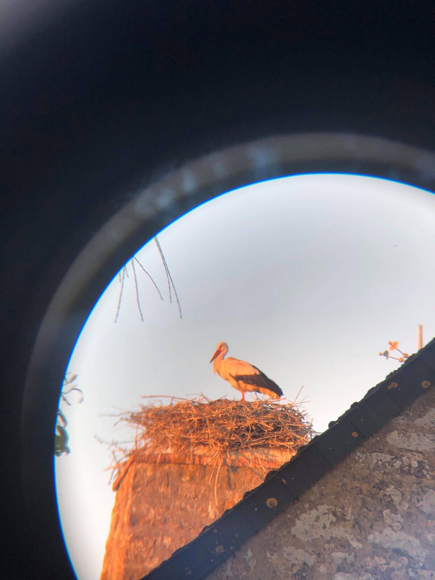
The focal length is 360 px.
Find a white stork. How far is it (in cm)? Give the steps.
Position in the image: (243, 375)
Edge pixels: (212, 356), (280, 397)
Apparent span = √((280 − 212)² + (397 − 356)²) = 79 px
Physical span ≈ 77.0 cm
Distance = focal length × physical span ÷ apparent span = 360 × 77.0 ÷ 79 = 350.9 cm
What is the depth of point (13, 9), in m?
1.16
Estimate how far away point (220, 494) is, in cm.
216.7
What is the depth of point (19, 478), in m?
1.48
